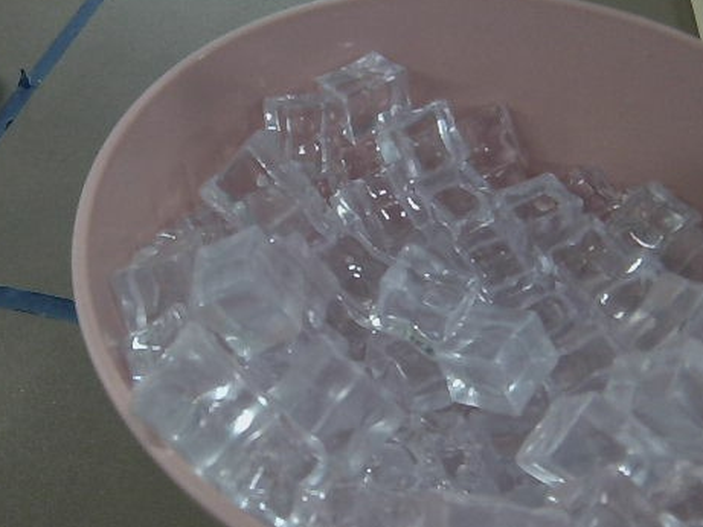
Let me know the depth of pixel column 609, row 200. Report lengths in millimeters. A rough figure will do. Format: JSON
Answer:
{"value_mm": 248}
In this picture, how far from the camera is pixel column 139, row 498 (millimeters)? A rough figure will do. Format: JSON
Answer:
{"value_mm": 222}
Depth to pixel column 5, row 402, please. Report lengths in millimeters. A rough figure will do. Format: JSON
Answer:
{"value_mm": 241}
How far into the scene is pixel column 340, row 99, counting from the camera (millimeters)? A rough figure will do. Format: JSON
Answer:
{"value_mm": 244}
How far is pixel column 507, row 182 from where the picture was taken (millimeters)? A rough figure will do. Format: JSON
Answer:
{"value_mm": 259}
Depth reading at pixel column 269, row 29 (millimeters)? A rough figure will do. Format: JSON
Answer:
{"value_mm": 236}
